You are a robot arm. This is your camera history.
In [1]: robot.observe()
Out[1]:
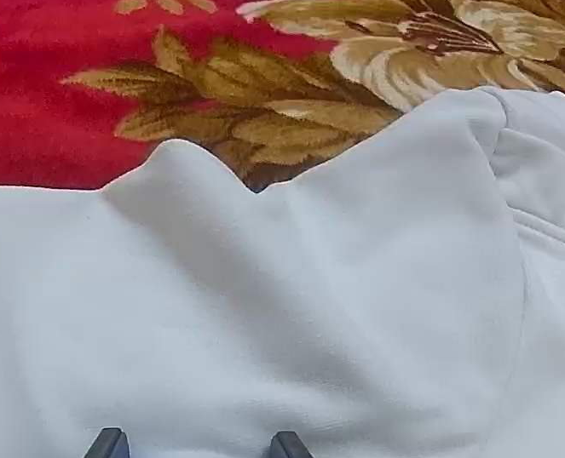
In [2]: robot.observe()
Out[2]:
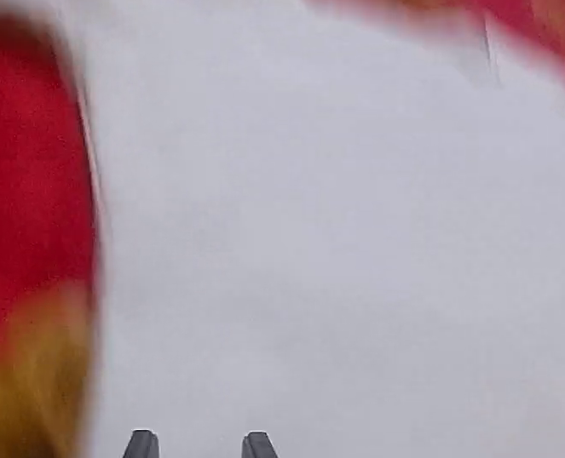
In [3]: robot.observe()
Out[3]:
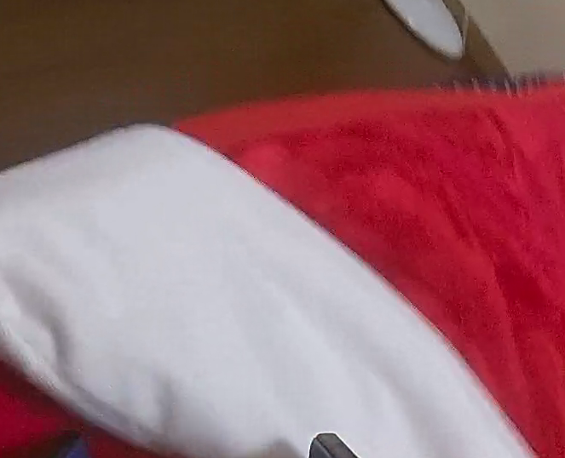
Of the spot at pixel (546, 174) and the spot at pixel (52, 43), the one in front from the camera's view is the spot at pixel (546, 174).
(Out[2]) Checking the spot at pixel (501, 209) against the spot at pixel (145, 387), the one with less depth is the spot at pixel (145, 387).
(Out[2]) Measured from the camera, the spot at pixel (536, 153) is 44.1 centimeters away.
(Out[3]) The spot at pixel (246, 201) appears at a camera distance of 23.1 centimeters.
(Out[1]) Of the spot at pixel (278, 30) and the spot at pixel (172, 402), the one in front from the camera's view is the spot at pixel (172, 402).
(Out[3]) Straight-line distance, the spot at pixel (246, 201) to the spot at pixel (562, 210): 34.9 centimeters.
